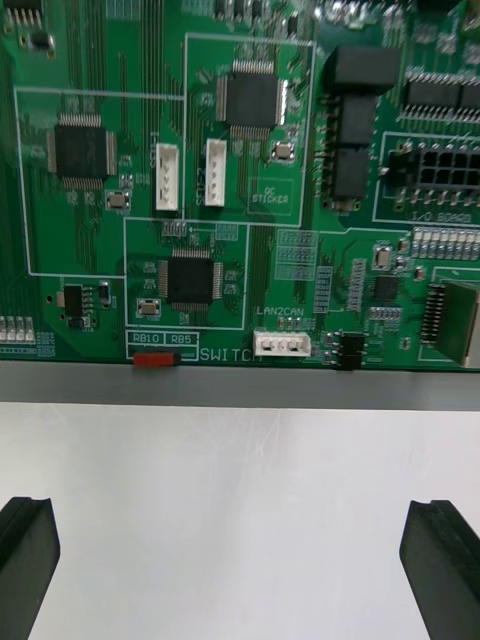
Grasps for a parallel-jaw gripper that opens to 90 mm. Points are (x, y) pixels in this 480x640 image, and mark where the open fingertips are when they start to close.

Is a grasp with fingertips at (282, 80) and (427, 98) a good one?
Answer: Yes

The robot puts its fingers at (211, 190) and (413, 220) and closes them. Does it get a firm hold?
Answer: No

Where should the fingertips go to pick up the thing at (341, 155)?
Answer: [[245, 77], [456, 118]]

